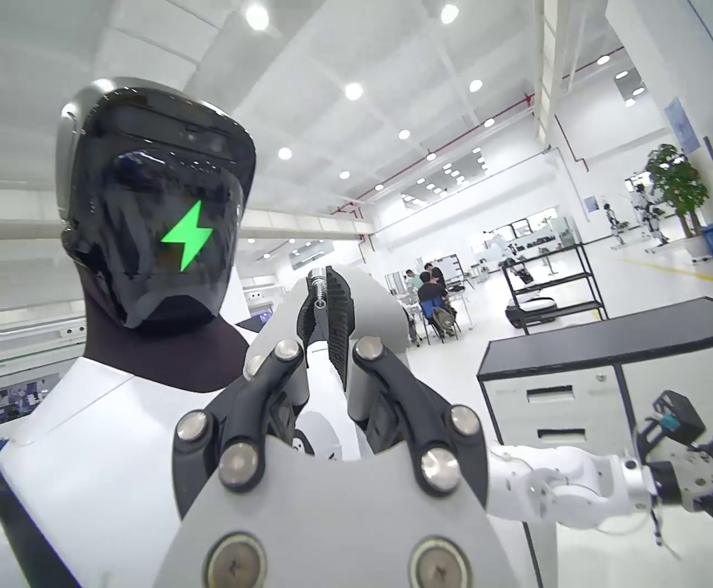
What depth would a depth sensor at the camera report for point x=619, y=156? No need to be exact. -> 14 feet
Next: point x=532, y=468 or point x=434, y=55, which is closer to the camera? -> point x=532, y=468
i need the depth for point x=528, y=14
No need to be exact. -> 11 feet
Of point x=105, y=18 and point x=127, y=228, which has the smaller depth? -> point x=127, y=228
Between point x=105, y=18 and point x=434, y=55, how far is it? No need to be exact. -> 13 feet
